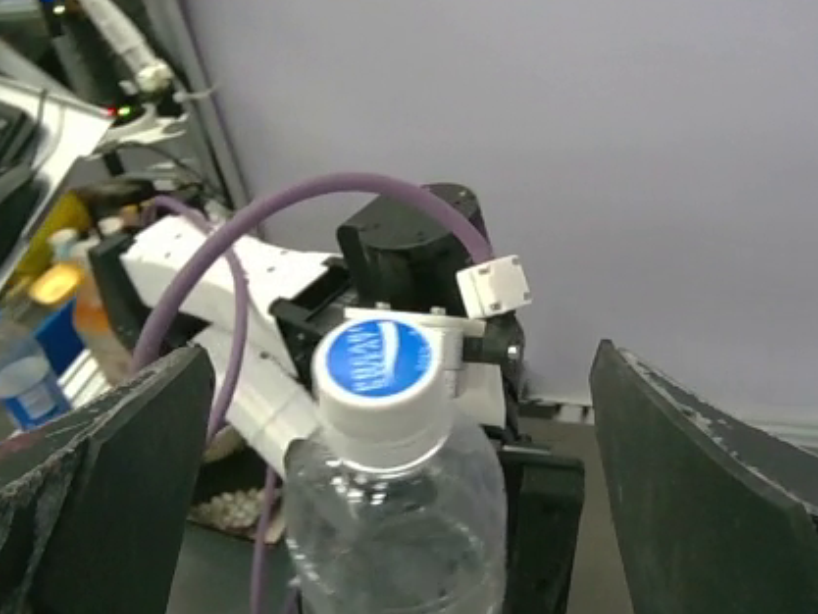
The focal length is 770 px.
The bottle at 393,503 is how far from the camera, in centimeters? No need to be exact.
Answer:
19
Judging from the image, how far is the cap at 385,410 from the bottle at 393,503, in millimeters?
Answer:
32
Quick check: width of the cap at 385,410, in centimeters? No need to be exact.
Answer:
3
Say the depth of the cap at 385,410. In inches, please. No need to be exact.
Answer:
7
